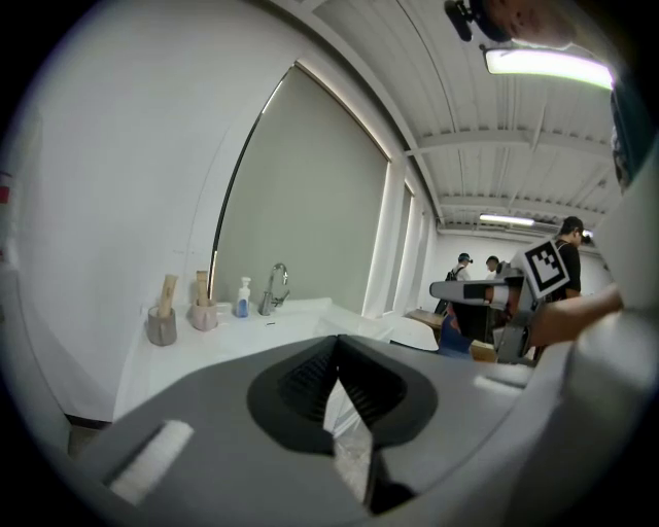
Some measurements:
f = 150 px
Depth reading at the pinkish cup at pixel 205,315? No need to be exact. Answer: 42 centimeters
How much distance lies between the point at 277,192 and the pinkish cup at pixel 205,315, point to point? No need to be exact. Answer: 74 centimeters
Estimate the camera's range to the point at 359,124. No need to be exact. Answer: 129 centimeters
distance camera the point at 426,160
No need to be exact. Answer: 194 centimeters
is the point at 231,367 closer than 3.2 centimeters to the camera
Answer yes or no. Answer: no
